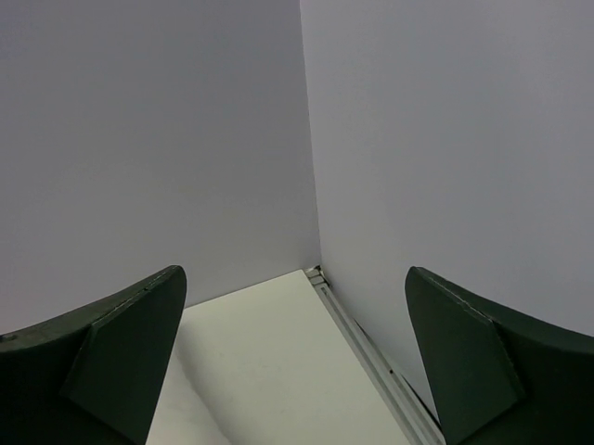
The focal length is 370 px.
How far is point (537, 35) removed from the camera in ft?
0.940

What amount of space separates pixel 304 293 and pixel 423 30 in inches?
25.65

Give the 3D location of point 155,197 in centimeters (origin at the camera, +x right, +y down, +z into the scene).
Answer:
(-28.2, -4.7, 73.6)

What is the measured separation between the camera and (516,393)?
0.235ft

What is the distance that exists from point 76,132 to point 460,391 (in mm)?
702

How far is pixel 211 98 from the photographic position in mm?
673

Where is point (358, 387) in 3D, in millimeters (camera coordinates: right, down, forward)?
(121, 316, 689)

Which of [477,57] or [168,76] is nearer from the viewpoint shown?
[477,57]

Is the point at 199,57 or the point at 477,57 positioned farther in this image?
the point at 199,57

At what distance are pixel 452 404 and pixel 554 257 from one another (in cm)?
30.0

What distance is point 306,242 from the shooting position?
947 millimetres

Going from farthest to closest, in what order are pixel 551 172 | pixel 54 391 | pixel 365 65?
1. pixel 365 65
2. pixel 551 172
3. pixel 54 391

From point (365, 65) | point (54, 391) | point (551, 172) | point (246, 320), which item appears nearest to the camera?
point (54, 391)

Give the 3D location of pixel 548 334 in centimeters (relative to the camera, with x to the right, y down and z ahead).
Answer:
(5.3, 2.3, 7.5)

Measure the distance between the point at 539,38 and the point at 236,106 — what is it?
518mm

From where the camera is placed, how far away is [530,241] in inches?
13.78

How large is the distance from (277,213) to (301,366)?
0.342 metres

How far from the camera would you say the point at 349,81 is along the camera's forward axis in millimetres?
571

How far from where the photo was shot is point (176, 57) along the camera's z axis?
0.617 meters

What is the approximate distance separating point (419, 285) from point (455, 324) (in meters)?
0.029

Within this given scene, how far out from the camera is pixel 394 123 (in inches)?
19.52

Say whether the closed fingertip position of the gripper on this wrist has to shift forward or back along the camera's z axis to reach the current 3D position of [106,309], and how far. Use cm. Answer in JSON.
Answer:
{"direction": "back", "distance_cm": 5.4}

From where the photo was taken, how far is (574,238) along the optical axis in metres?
0.308

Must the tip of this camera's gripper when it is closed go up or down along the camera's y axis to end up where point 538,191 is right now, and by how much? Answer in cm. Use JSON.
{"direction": "up", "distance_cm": 4.6}

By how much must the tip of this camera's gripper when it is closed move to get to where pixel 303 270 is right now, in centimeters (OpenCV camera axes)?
(2.7, 11.3, 83.7)

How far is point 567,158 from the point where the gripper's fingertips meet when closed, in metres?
0.276

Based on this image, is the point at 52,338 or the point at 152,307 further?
the point at 152,307
